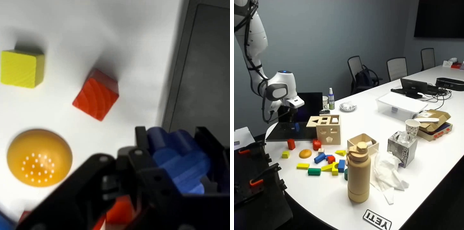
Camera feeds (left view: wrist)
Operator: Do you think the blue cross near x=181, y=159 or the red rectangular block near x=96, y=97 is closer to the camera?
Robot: The blue cross.
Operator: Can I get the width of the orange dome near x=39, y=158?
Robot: About 7.0 cm.
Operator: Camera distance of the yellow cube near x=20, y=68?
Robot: About 20.7 cm.
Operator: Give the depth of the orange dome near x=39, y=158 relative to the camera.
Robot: About 24.8 cm.
